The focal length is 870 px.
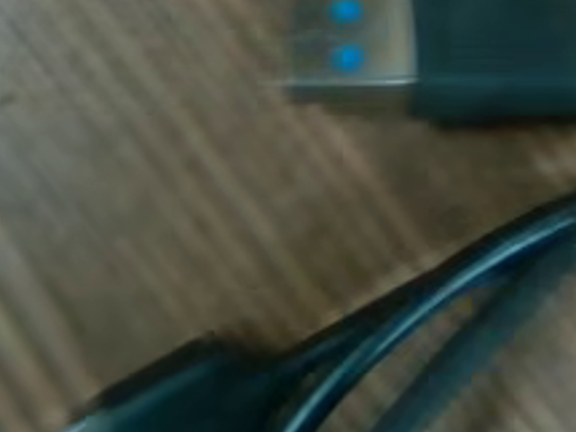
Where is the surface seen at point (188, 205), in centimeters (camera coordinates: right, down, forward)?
(-1.1, -0.1, 9.7)

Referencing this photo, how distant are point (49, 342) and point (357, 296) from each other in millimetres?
35

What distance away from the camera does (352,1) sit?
0.320 feet

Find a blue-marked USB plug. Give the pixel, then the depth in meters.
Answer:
(389, 41), 0.097 meters

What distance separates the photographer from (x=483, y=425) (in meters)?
0.100

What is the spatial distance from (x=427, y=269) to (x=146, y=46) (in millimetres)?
40

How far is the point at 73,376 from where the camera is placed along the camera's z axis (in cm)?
9.5

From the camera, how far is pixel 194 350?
0.095m

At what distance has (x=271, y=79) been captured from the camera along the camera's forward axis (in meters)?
0.098

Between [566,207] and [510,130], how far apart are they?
0.010m

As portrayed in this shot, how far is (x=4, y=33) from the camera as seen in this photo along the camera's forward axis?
9.5 centimetres

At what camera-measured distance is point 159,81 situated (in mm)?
97

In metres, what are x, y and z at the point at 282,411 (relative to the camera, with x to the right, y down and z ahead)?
(-0.001, 0.021, 0.093)

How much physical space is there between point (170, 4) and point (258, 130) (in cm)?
1.7

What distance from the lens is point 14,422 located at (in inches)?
3.73
